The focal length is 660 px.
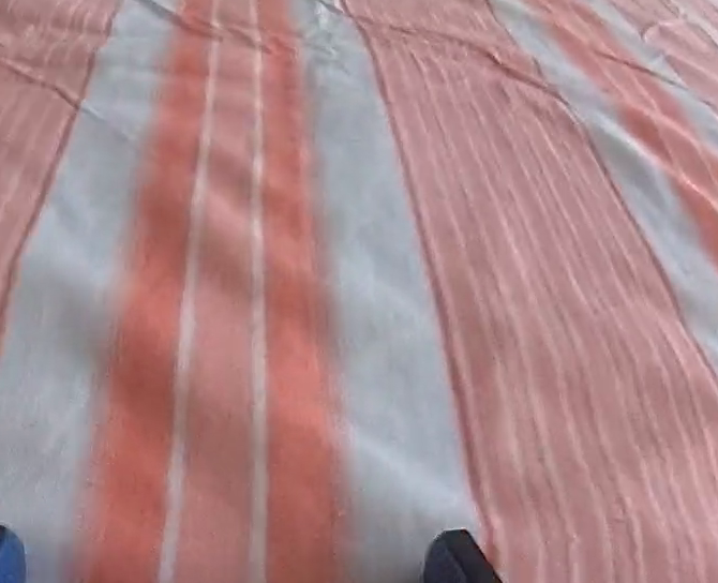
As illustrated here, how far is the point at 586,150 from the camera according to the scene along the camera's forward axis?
0.241 metres

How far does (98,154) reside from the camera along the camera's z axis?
193mm

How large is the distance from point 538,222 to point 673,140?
0.114 metres

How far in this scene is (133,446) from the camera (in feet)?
0.417

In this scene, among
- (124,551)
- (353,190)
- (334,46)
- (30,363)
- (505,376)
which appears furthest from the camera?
(334,46)

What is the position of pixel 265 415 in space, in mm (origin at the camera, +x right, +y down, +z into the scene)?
(-20, 26, 139)

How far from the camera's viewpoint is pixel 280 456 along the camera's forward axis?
13.2 cm

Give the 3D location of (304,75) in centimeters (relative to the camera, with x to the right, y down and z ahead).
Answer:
(-1.8, -8.2, 24.2)

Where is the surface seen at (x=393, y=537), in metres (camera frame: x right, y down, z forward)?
(0.008, 0.048, 0.124)

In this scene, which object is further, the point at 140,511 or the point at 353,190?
the point at 353,190

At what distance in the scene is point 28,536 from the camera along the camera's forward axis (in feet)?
0.357

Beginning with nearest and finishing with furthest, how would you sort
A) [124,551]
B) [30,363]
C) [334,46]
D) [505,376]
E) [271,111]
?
[124,551] < [30,363] < [505,376] < [271,111] < [334,46]

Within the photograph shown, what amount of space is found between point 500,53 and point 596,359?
0.572 ft

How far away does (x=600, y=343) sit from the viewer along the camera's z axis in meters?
0.171

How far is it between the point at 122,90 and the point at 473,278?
0.140 m

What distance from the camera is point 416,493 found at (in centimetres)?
13.2

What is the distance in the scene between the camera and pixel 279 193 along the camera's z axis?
0.626 ft

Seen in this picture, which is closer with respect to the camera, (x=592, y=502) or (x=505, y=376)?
(x=592, y=502)

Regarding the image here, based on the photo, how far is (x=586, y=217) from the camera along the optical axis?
0.691ft

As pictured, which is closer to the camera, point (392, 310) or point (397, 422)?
point (397, 422)

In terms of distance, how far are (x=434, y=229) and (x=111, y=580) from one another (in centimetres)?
12.8

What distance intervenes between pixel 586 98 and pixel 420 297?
0.160m

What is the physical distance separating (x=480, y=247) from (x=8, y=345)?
0.426 ft
